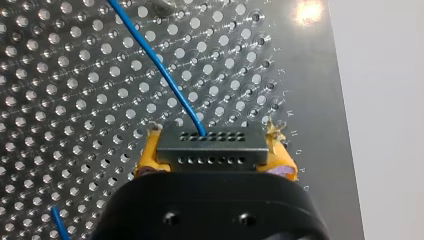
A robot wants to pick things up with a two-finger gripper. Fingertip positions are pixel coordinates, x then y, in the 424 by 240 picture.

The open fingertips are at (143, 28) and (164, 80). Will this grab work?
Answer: No

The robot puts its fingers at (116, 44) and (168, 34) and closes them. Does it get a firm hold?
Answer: No

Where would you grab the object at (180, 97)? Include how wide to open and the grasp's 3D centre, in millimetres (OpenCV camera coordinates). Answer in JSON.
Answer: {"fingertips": [[147, 76], [166, 44]], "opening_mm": 28, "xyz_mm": [-40, -47, 222]}

